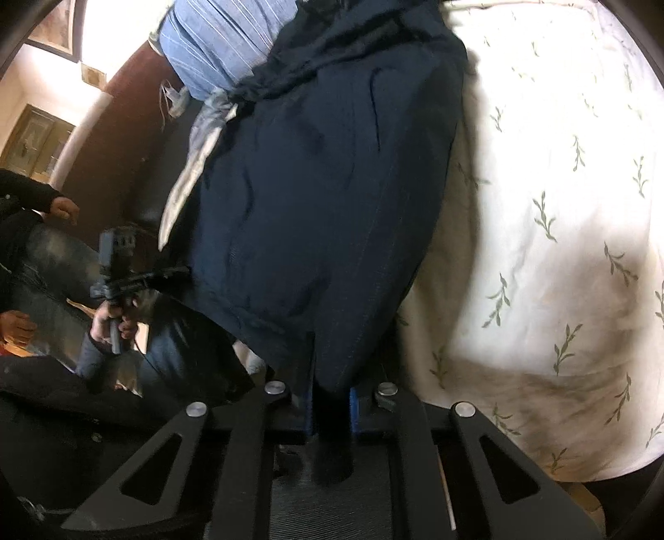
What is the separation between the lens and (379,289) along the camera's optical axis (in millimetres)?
89

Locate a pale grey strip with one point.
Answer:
[195, 162]

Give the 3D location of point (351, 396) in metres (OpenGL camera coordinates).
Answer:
(0.008, -0.041, -0.078)

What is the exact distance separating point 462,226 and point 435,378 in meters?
0.083

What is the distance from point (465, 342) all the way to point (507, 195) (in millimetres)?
79

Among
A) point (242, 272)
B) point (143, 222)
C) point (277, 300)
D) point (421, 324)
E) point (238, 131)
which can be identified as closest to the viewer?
point (421, 324)

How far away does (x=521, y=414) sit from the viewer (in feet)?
0.281

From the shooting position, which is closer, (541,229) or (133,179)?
(541,229)

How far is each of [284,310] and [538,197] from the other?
0.194m

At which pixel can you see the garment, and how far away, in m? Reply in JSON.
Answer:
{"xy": [316, 200], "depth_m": 0.190}

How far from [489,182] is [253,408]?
14.9 centimetres

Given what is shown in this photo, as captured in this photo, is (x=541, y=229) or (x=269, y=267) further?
(x=269, y=267)

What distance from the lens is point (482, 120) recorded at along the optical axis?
0.382 ft

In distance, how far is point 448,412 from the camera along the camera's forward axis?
6.6 cm

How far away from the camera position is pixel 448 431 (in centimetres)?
6.0

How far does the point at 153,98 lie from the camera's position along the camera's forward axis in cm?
58.4

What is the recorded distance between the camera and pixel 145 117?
612 millimetres

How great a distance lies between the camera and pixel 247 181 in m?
0.270

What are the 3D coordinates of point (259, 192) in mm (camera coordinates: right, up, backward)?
(-70, 82, -245)
